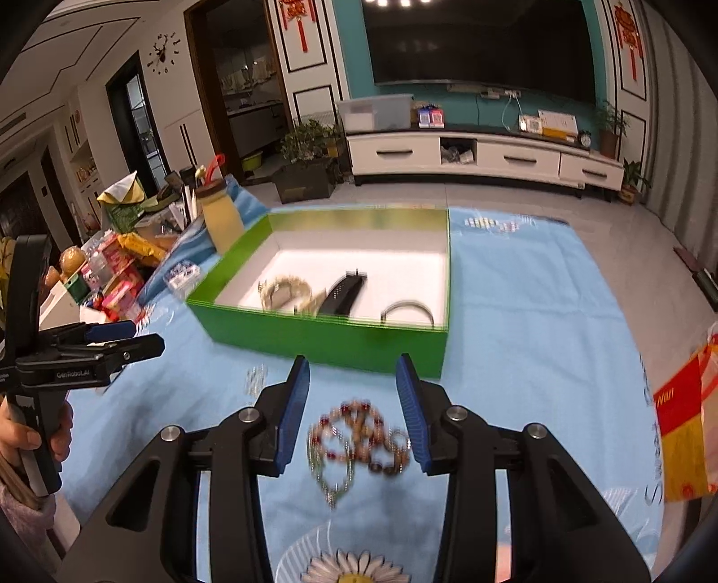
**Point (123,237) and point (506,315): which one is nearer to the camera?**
Point (506,315).

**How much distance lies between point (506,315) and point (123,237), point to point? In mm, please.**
About 710 millimetres.

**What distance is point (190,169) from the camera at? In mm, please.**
About 487 millimetres.

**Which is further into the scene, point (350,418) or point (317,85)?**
Point (317,85).

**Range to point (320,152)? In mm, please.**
About 1837 millimetres.

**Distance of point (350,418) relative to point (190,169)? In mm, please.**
About 584 millimetres.

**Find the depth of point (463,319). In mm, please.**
About 285 millimetres.

